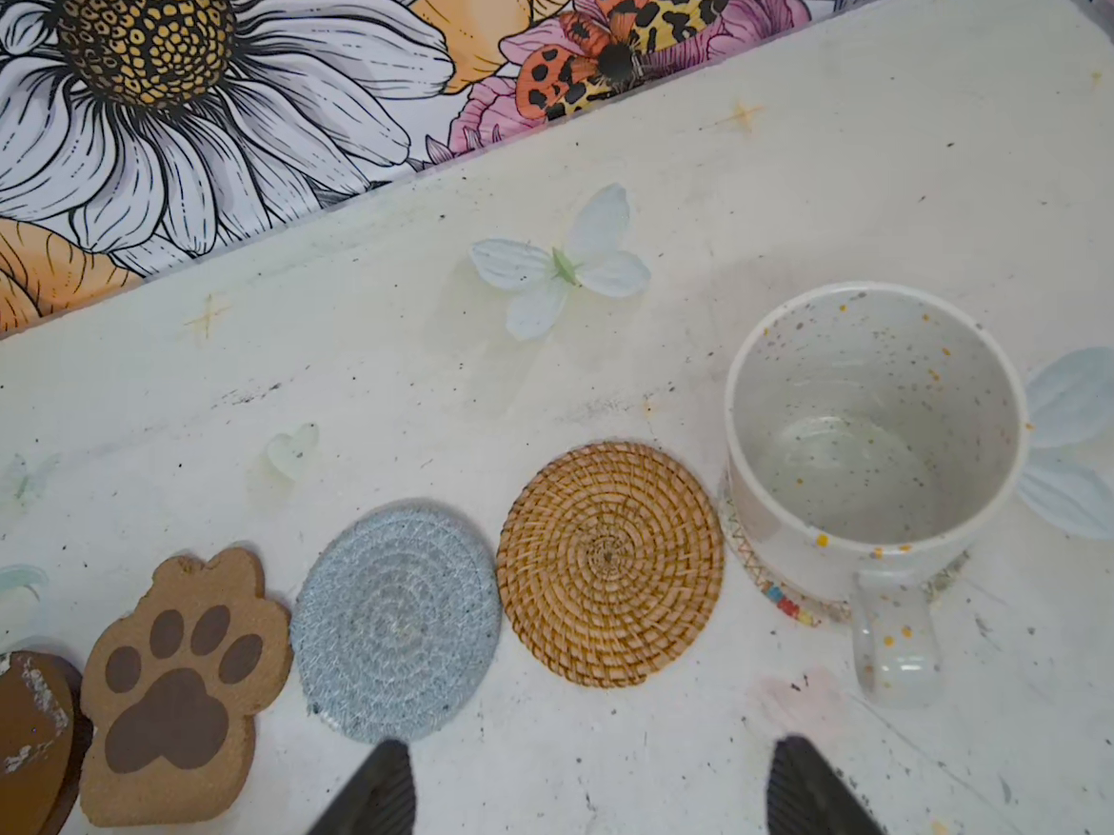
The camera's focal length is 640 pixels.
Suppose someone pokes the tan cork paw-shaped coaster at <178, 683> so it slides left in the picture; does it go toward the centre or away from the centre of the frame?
Away from the centre.
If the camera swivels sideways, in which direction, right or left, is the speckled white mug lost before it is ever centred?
Left.
